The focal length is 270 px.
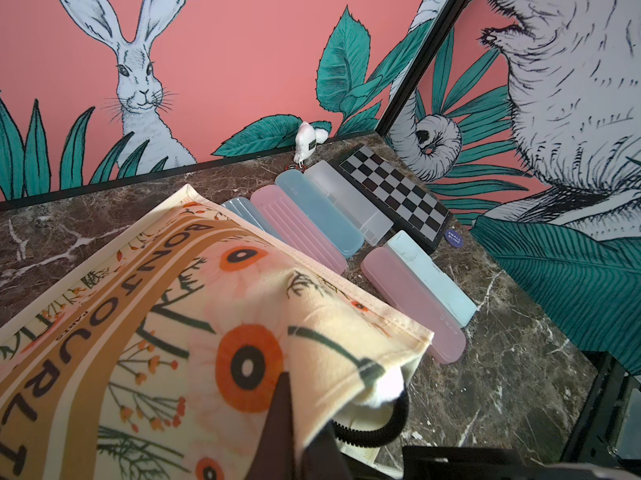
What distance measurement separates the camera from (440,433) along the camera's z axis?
1.376ft

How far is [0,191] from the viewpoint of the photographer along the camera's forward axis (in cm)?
36.1

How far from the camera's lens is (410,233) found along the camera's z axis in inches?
23.48

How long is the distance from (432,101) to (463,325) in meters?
0.547

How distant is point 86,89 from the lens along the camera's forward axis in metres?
0.341

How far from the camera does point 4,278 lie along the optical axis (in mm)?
311

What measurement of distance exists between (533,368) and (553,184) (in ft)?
1.171

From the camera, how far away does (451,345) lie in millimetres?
494

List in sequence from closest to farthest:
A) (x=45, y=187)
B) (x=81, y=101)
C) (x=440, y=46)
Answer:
1. (x=81, y=101)
2. (x=45, y=187)
3. (x=440, y=46)

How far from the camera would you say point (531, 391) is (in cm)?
52.0

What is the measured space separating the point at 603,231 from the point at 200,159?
0.826 meters

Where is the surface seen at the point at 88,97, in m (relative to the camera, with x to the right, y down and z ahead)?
(-0.331, -0.191, 0.349)

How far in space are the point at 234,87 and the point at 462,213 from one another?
657 millimetres

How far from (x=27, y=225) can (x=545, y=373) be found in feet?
2.963

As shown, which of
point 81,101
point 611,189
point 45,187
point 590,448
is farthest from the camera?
point 611,189

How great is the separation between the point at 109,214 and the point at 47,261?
0.330 feet

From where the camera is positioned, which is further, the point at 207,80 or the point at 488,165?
the point at 488,165

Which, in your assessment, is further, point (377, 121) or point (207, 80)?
point (377, 121)

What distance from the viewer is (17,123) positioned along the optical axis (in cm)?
31.8

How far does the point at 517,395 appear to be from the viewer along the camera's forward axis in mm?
505

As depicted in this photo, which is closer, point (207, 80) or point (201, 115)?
point (207, 80)

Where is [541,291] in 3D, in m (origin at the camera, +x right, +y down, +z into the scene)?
(0.528, 0.115, 0.703)

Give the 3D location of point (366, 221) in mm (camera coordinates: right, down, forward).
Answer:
(92, -36, 568)
